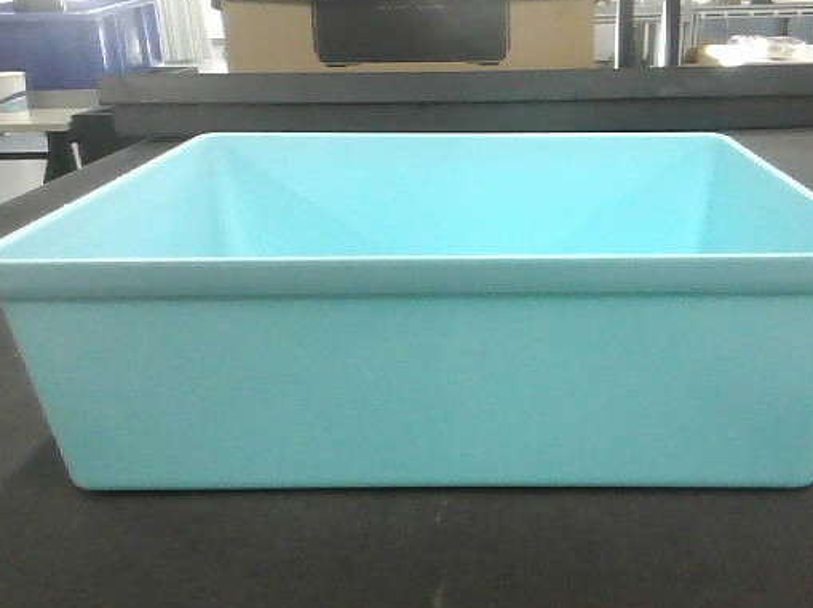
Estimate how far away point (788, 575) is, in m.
0.270
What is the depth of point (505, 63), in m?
1.016
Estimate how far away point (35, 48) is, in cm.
170.3
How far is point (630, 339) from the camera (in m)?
0.281
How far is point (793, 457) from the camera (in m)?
0.303
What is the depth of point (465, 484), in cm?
30.9
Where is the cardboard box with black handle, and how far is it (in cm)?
(275, 16), 101.3 cm
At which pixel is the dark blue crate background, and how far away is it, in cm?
(91, 35), 169.4 cm
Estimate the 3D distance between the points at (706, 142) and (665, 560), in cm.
29.4
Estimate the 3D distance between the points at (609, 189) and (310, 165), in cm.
18.6
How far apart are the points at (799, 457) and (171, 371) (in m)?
0.239
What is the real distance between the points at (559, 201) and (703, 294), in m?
0.236
